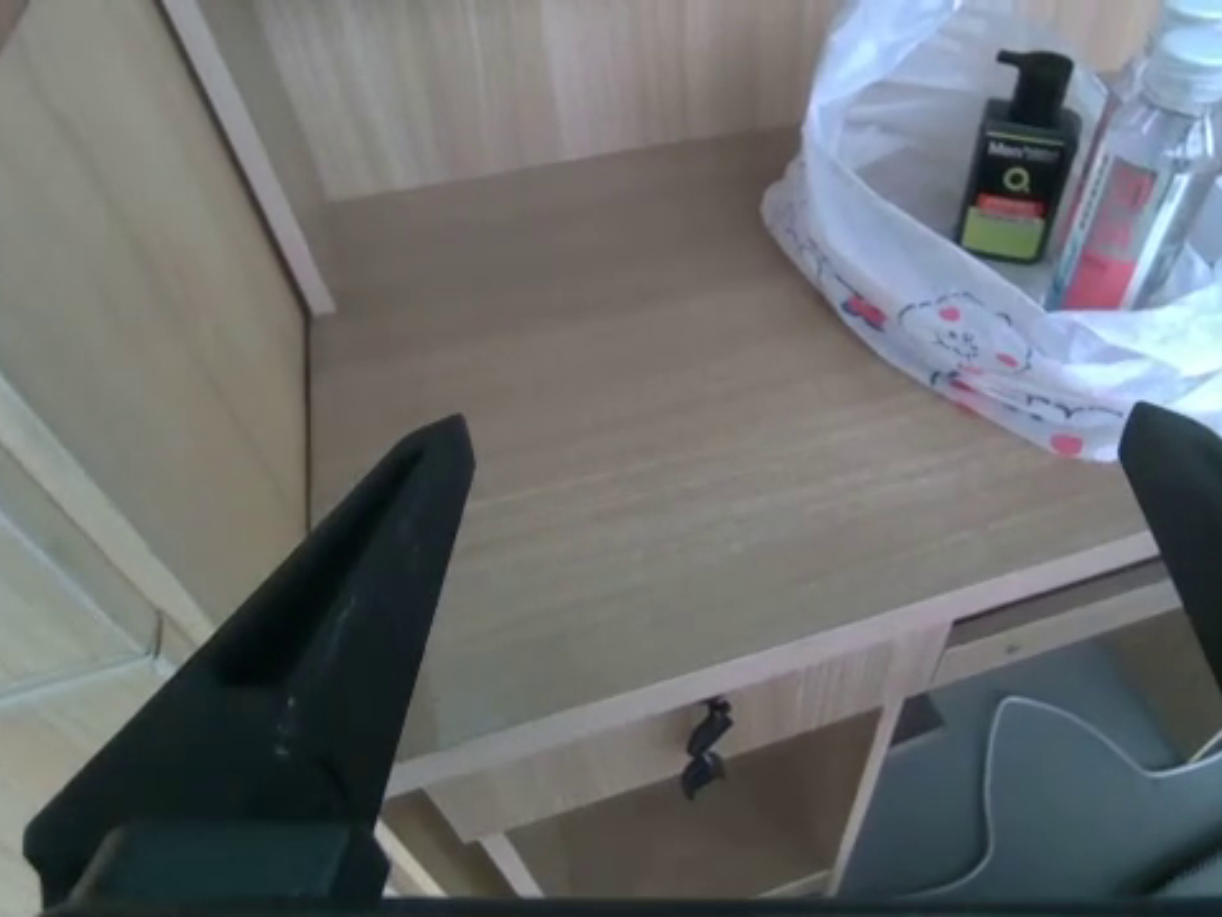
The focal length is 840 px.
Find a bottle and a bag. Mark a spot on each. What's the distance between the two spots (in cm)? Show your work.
Bottle: at (1159, 151), depth ~ 38.3 cm
Bag: at (1052, 370), depth ~ 41.4 cm
Gap in the image plane ~ 10.5 cm
Depth gap = 41.4 - 38.3 = 3.1 cm
Total distance = sqrt(gap in the image plane**2 + depth gap**2) = sqrt(10.5**2 + 3.1**2) = 10.9 cm
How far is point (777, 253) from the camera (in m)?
0.573
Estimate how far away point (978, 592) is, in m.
0.411
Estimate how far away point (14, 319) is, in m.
0.207
